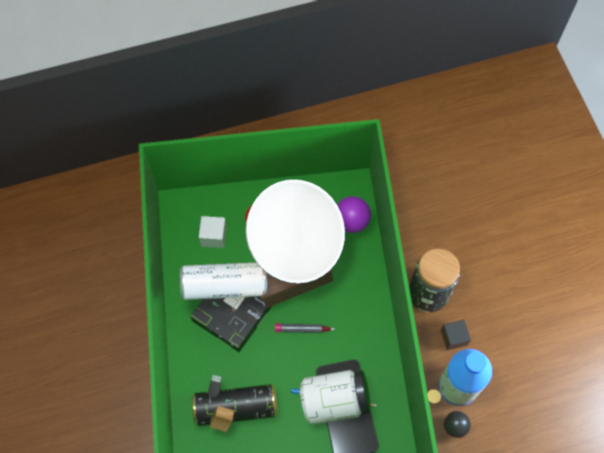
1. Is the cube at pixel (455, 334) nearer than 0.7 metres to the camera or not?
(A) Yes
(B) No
B
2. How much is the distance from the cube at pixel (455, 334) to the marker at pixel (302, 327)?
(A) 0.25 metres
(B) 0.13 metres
A
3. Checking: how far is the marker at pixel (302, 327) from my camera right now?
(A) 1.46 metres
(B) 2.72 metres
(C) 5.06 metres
A
